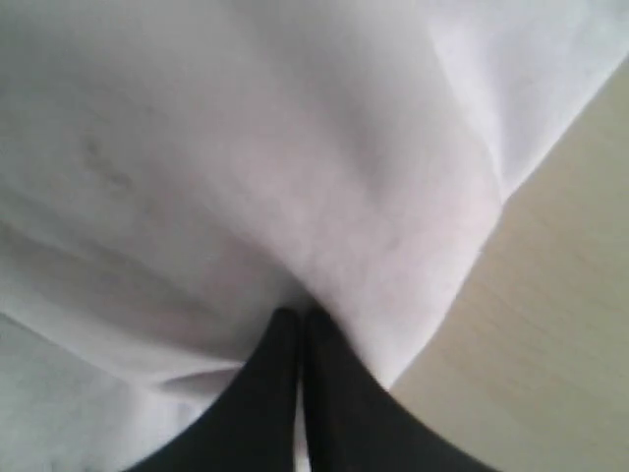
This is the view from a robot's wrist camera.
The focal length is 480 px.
**Question:** Less than 4.9 cm from the camera: is that where point (191,249) is? Yes or no?
**Answer:** no

**Question:** If I'm looking through this camera, how far away is point (27,303)? Round it. Answer in a sentence.
**Answer:** It's 12 cm away.

**Question:** From where this photo was taken, how far away is point (576,229)? Round it. Answer in a sentence.
**Answer:** It's about 11 cm away.

**Question:** Checking: how far is point (174,246) from my camera right now? Round it. Tell me briefly.
**Answer:** Roughly 12 cm from the viewpoint.

**Question:** How far is point (191,249) from point (369,298)? Round it. Answer in a sentence.
**Answer:** The distance is about 4 cm.

**Question:** Camera-to-point (137,258) range? Round it. Answer in a sentence.
**Answer:** It's about 12 cm away.

**Question:** Is the gap between the camera and point (140,164) smaller than 20 cm? Yes or no?
**Answer:** yes

**Question:** distance from camera to point (369,298)? Round it. Tell me briefly.
**Answer:** Around 12 cm.

